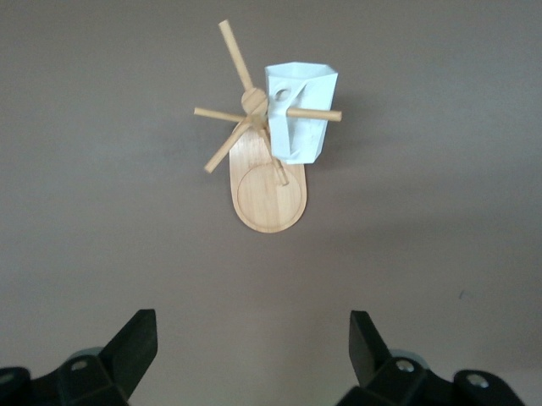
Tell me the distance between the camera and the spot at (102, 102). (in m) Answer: 0.593 meters
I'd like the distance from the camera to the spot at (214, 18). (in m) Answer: 0.574 meters
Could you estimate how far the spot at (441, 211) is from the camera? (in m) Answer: 0.618 meters
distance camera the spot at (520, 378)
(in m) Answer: 0.662 meters
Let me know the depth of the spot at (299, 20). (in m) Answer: 0.574 meters
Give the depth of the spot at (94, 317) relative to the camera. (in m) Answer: 0.648 meters
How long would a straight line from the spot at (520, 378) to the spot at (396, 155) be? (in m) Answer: 0.524 meters
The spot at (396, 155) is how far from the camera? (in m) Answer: 0.605 meters
